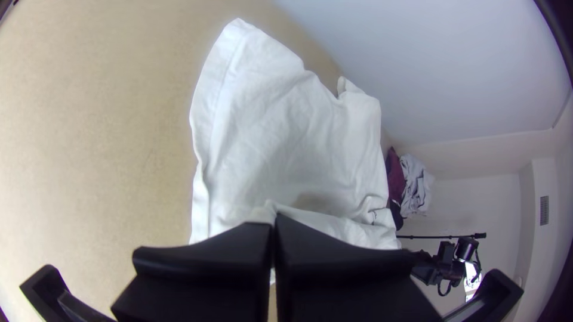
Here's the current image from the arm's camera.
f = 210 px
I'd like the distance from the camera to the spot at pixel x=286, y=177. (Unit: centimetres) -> ~28.5 cm
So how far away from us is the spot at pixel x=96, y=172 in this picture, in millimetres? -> ~126 mm
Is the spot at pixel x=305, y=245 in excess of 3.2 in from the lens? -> no
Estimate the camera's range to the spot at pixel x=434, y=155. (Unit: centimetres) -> ~107.0 cm
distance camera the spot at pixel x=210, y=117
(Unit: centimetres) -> ~21.1 cm
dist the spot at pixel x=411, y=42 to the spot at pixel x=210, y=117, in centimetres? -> ~58.5 cm
